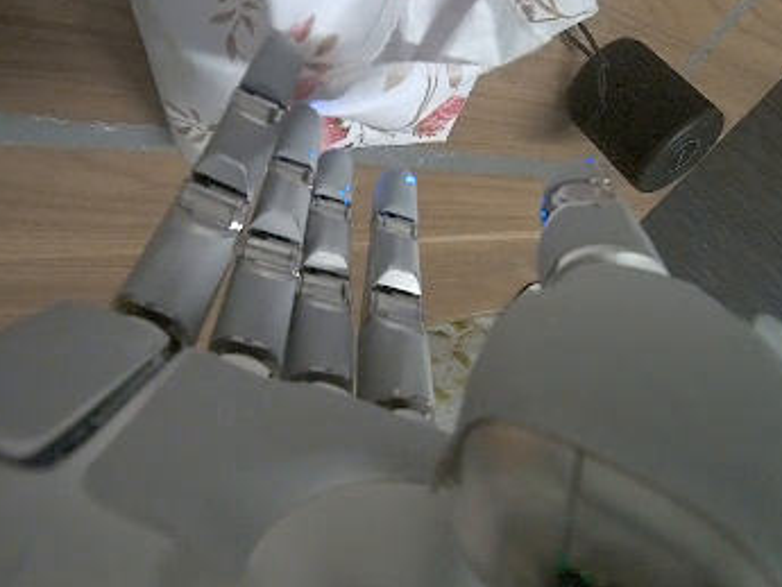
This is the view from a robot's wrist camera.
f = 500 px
The black speaker located at <649, 114> has a depth from the camera of 395 mm.
Measured along its longest side, the black speaker located at <649, 114> is about 120 mm.
